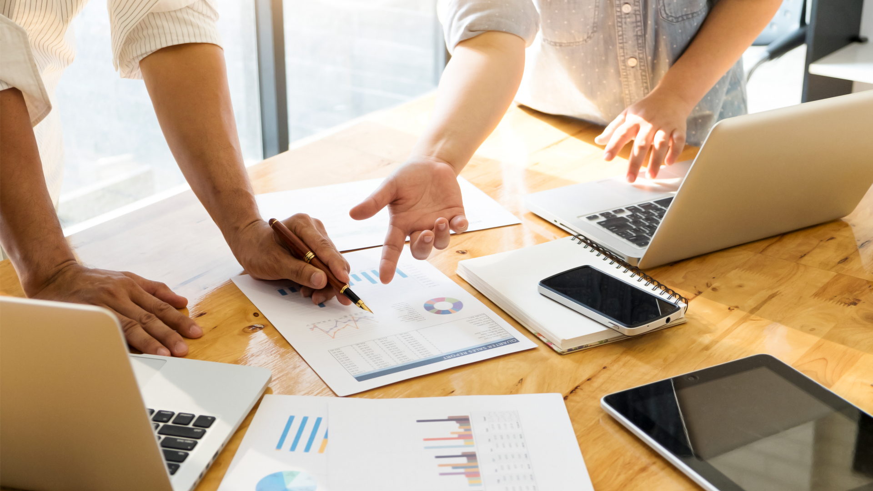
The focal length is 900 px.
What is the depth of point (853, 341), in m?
0.793
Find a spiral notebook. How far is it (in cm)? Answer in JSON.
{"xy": [543, 310], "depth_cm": 81.1}
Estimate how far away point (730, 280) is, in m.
0.894
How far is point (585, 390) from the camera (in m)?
0.727
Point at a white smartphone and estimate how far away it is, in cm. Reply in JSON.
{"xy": [610, 301], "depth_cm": 80.5}
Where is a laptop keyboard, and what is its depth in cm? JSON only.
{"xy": [633, 220], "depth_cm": 98.4}
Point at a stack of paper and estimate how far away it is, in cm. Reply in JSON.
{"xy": [409, 444], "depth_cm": 66.3}
